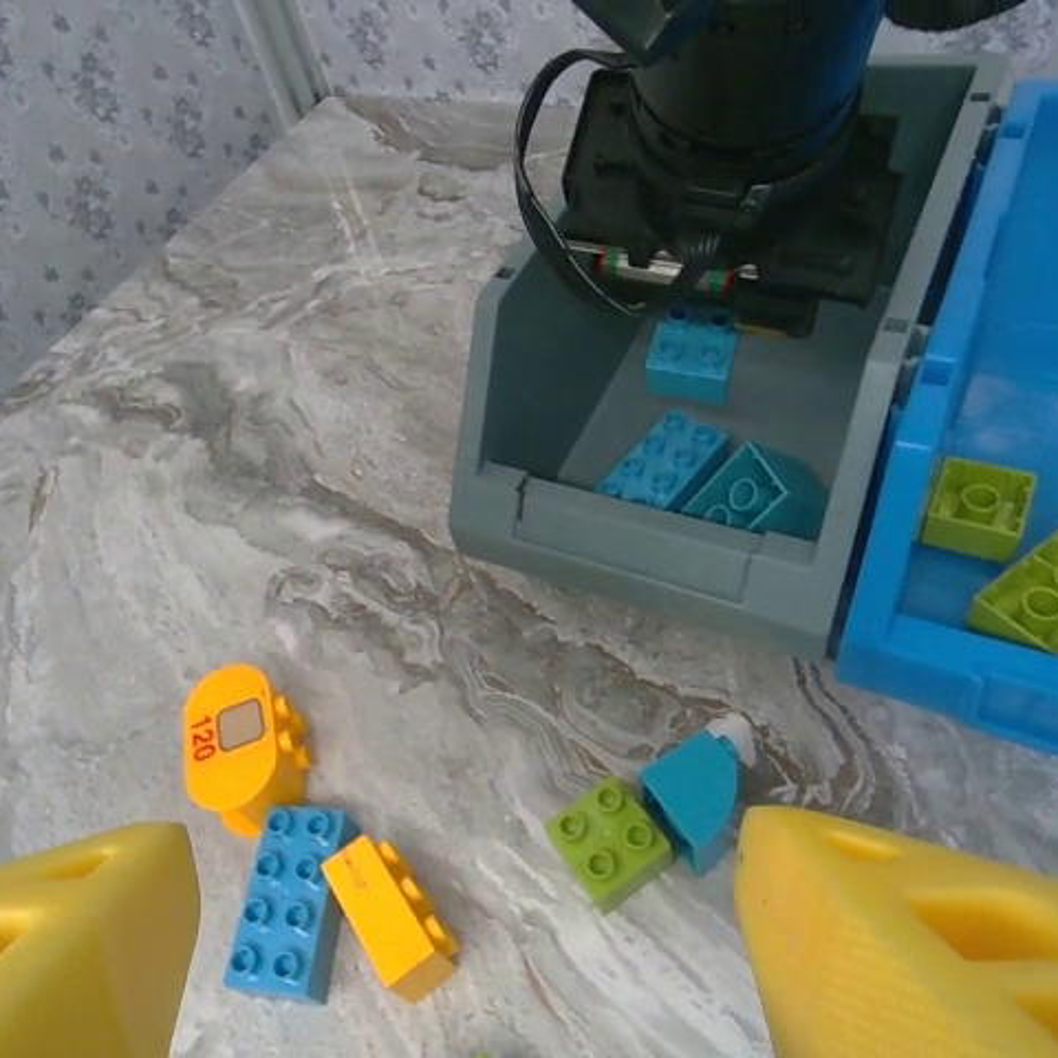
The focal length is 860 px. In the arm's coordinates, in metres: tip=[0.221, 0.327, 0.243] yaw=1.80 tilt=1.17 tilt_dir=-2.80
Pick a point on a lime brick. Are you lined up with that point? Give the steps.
Lime brick: pixel (611, 843)
Spot straight below the gripper: below the image
Gap right in the image: about -0.002 m
Gap up in the image: about 0.075 m
Image right, in the arm's axes = (cos(yaw), sin(yaw)) = (cos(1.80), sin(1.80)) = (-0.227, 0.974)
Image up, in the arm's axes = (-sin(yaw), cos(yaw)) = (-0.974, -0.227)
Move = gap right * image right + gap up * image up = -0.002 * (-0.227, 0.974) + 0.075 * (-0.974, -0.227) = (-0.073, -0.019) m
Goal = tip + move = (0.221, 0.327) + (-0.073, -0.019) = (0.148, 0.308) m
Length of the move = sqrt((-0.073)^2 + (-0.019)^2) = 0.075 m
Lined up (within 0.02 m)? 0.075 >= 0.02, so no
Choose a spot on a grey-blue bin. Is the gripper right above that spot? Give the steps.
Grey-blue bin: pixel (651, 536)
Spot straight below the gripper: below the image
Gap right in the image: about 0.031 m
Gap up in the image: about 0.171 m
Image right, in the arm's axes = (cos(yaw), sin(yaw)) = (cos(1.80), sin(1.80)) = (-0.227, 0.974)
Image up, in the arm's axes = (-sin(yaw), cos(yaw)) = (-0.974, -0.227)
Move = gap right * image right + gap up * image up = 0.031 * (-0.227, 0.974) + 0.171 * (-0.974, -0.227) = (-0.174, -0.009) m
Goal = tip + move = (0.221, 0.327) + (-0.174, -0.009) = (0.047, 0.318) m
Length of the move = sqrt((-0.174)^2 + (-0.009)^2) = 0.174 m
Lined up (within 0.02 m)? 0.174 >= 0.02, so no
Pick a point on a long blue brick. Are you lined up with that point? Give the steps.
Long blue brick: pixel (287, 904)
Spot straight below the gripper: below the image
Gap right in the image: about -0.116 m
Gap up in the image: about 0.064 m
Image right, in the arm's axes = (cos(yaw), sin(yaw)) = (cos(1.80), sin(1.80)) = (-0.227, 0.974)
Image up, in the arm's axes = (-sin(yaw), cos(yaw)) = (-0.974, -0.227)
Move = gap right * image right + gap up * image up = -0.116 * (-0.227, 0.974) + 0.064 * (-0.974, -0.227) = (-0.036, -0.128) m
Goal = tip + move = (0.221, 0.327) + (-0.036, -0.128) = (0.185, 0.199) m
Length of the move = sqrt((-0.036)^2 + (-0.128)^2) = 0.133 m
Lined up (within 0.02 m)? 0.133 >= 0.02, so no
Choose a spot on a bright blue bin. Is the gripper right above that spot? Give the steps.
Bright blue bin: pixel (981, 662)
Spot straight below the gripper: below the image
Gap right in the image: about 0.120 m
Gap up in the image: about 0.104 m
Image right, in the arm's axes = (cos(yaw), sin(yaw)) = (cos(1.80), sin(1.80)) = (-0.227, 0.974)
Image up, in the arm's axes = (-sin(yaw), cos(yaw)) = (-0.974, -0.227)
Move = gap right * image right + gap up * image up = 0.120 * (-0.227, 0.974) + 0.104 * (-0.974, -0.227) = (-0.129, 0.093) m
Goal = tip + move = (0.221, 0.327) + (-0.129, 0.093) = (0.092, 0.420) m
Length of the move = sqrt((-0.129)^2 + 0.093^2) = 0.159 m
Lined up (within 0.02 m)? 0.159 >= 0.02, so no
